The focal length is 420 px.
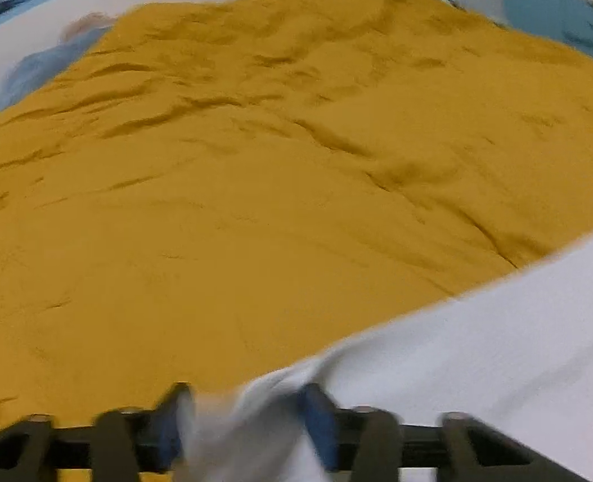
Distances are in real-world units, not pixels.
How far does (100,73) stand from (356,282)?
102.2cm

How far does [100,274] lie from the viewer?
31.7 centimetres

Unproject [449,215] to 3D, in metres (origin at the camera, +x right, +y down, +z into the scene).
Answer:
(0.118, -0.021, 0.309)

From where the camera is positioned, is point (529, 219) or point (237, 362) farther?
point (529, 219)

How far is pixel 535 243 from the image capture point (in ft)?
0.856

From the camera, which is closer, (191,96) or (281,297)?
(281,297)

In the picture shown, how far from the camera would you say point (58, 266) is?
34.6 cm

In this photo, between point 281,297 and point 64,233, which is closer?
point 281,297

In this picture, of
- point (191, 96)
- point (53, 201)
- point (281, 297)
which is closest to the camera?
point (281, 297)

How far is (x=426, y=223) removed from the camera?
305 mm

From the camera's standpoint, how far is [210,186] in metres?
0.421

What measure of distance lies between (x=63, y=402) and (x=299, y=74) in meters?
0.691

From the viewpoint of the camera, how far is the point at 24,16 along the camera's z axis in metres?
1.227

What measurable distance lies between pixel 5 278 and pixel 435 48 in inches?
33.45

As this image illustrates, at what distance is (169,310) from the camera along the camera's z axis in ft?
0.879

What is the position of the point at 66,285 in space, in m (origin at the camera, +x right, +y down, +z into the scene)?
(-0.193, 0.034, 0.314)

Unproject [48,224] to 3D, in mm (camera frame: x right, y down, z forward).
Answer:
(-292, -27, 437)

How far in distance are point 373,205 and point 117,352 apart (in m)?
0.222

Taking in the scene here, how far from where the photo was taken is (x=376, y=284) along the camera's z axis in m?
0.260

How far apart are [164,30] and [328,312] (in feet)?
3.685

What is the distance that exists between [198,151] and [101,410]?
0.380 m

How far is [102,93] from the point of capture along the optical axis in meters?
0.911

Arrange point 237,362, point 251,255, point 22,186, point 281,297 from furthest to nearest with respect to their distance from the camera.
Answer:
point 22,186 > point 251,255 > point 281,297 > point 237,362
